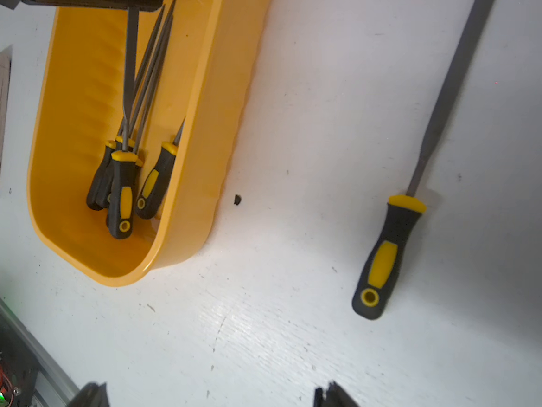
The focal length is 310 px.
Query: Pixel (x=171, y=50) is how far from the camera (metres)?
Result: About 0.252 m
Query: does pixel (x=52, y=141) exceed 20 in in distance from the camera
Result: No
